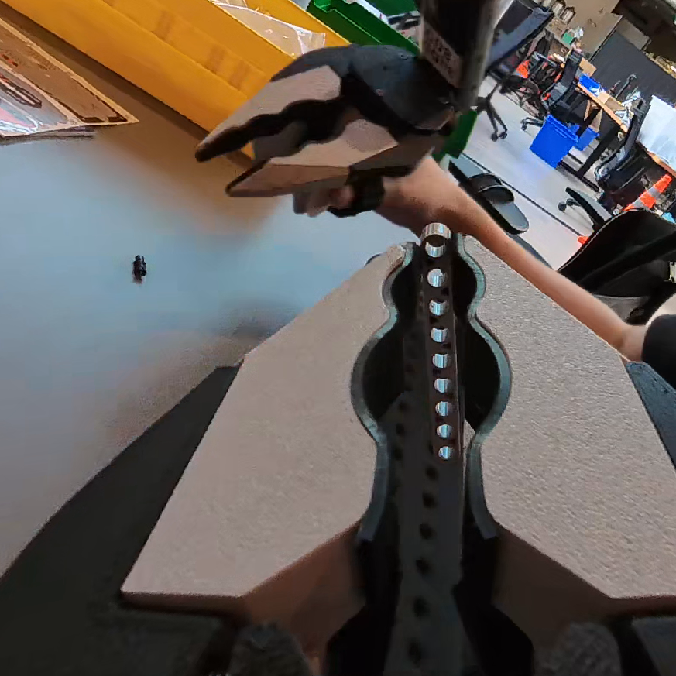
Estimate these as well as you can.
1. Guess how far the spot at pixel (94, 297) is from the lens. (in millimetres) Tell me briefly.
Estimated at 358 mm.
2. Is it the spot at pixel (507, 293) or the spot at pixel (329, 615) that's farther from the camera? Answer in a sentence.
That would be the spot at pixel (507, 293).
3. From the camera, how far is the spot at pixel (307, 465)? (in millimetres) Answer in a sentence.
The camera is 82 mm from the spot at pixel (307, 465).
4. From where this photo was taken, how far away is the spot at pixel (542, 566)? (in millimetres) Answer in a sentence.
That's 66 mm.
